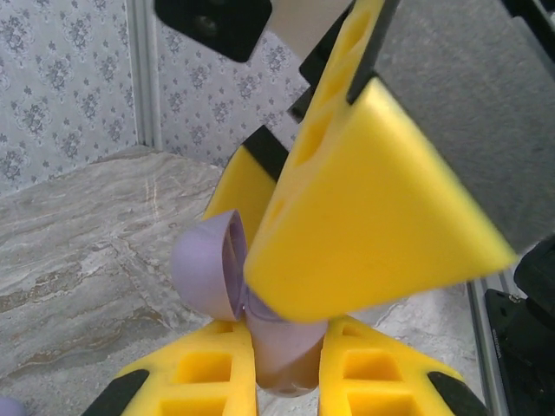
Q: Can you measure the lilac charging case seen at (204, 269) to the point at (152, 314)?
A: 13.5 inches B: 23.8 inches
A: A
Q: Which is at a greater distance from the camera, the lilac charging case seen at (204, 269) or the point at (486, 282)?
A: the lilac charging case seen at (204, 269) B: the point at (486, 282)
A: B
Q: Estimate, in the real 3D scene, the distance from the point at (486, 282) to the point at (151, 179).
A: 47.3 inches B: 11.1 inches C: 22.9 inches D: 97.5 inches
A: C
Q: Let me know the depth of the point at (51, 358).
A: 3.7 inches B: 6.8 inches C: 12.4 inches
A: C
